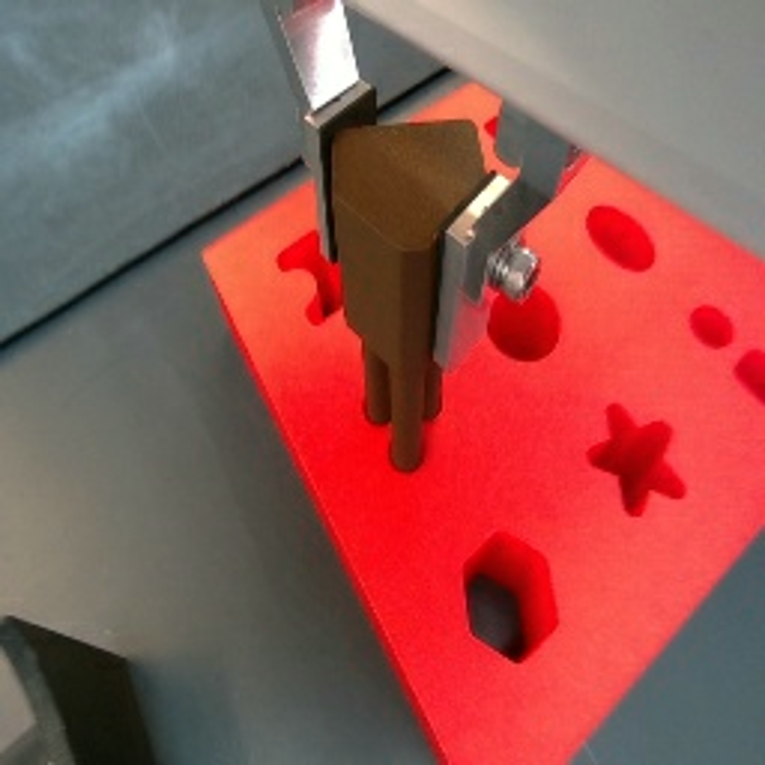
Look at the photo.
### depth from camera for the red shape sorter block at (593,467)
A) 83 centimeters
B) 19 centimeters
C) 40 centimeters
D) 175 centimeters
B

